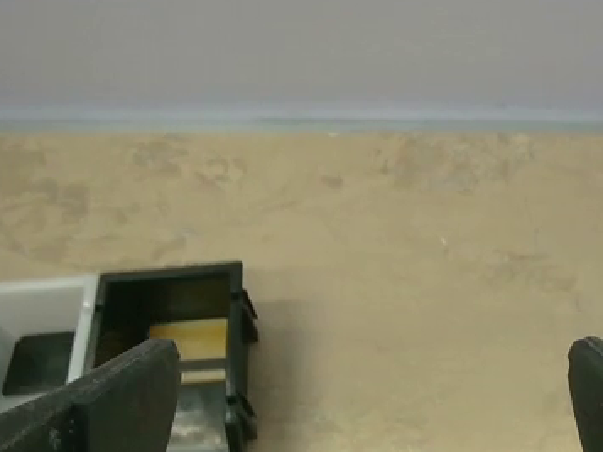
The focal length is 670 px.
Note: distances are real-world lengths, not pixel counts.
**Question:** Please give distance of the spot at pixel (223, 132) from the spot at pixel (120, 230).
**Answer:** 15.8 centimeters

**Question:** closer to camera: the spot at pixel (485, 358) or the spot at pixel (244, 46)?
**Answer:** the spot at pixel (485, 358)

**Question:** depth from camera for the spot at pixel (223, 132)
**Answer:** 76.1 centimeters

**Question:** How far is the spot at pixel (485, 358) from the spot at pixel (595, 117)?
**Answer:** 31.7 centimeters

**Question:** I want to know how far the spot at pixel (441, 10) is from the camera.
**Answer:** 63.4 centimeters

